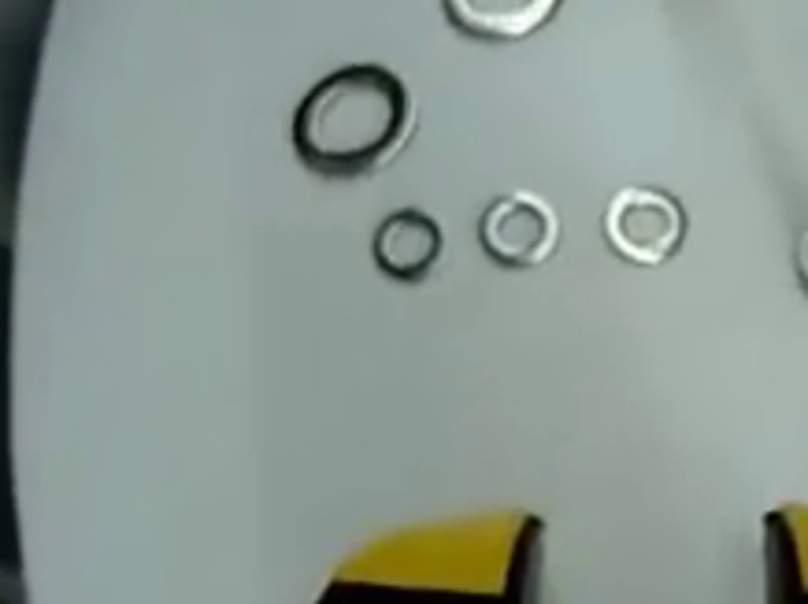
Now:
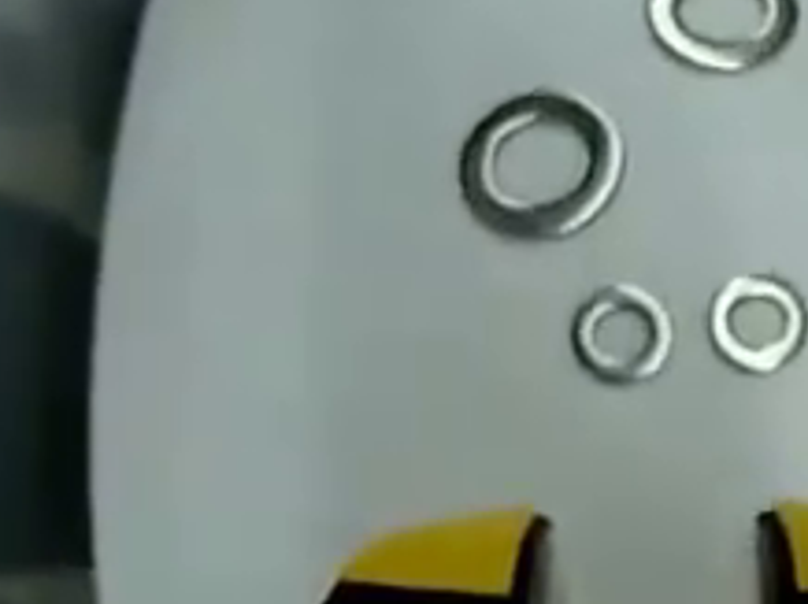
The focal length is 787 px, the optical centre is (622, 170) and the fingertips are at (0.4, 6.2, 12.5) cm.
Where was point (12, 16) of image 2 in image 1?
out of view
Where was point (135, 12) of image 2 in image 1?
[37, 37]
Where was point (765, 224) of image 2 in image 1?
[529, 154]
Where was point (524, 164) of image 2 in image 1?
[342, 120]
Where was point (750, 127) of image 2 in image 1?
[524, 83]
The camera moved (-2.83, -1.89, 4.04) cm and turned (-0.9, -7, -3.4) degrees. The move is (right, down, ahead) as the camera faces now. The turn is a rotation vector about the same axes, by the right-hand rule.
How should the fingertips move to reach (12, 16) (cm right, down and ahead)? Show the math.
Same point in image 1: out of view, so can't triangulate
Estimated depth ≈ 18.7 cm
Right of the camera ≈ -19.0 cm
Down from the camera ≈ -4.8 cm
From the fingertips = (right, down, depth) - fingertips = (-19.0, -4.8, 18.7) - (0.4, 6.2, 12.5) = (-19.4, -11.0, 6.2) cm
Is that point where the fingertips would close? no
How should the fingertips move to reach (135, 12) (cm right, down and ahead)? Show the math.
Same point in image 1: (37, 37)
Lens distortion: too large to triangulate
Estimated depth ≈ 23.3 cm
Right of the camera ≈ -17.0 cm
Down from the camera ≈ -5.5 cm
From the fingertips = (right, down, depth) - fingertips = (-17.0, -5.5, 23.3) - (0.4, 6.2, 12.5) = (-17.4, -11.7, 10.8) cm
Is that point where the fingertips would close? no
